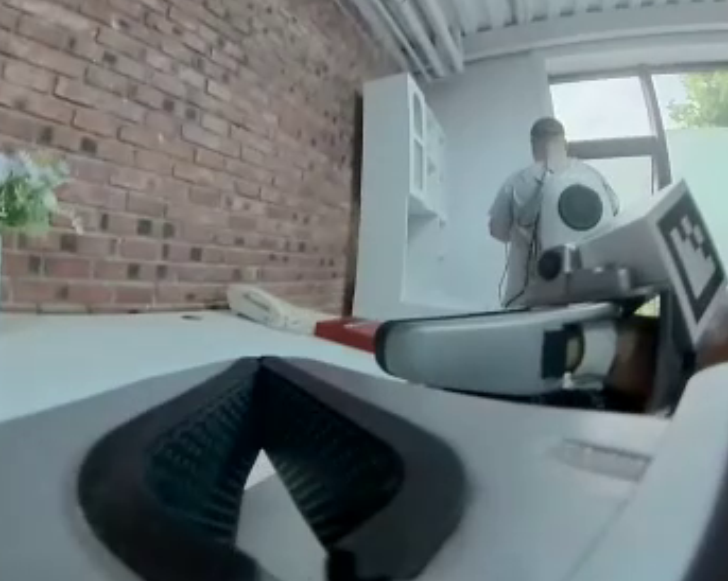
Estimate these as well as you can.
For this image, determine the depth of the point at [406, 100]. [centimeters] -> 154 centimetres
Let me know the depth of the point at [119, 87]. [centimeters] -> 52 centimetres
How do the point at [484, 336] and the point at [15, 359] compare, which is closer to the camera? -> the point at [484, 336]
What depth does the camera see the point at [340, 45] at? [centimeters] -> 146 centimetres
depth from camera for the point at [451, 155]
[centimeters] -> 265 centimetres
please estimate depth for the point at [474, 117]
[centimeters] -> 256 centimetres
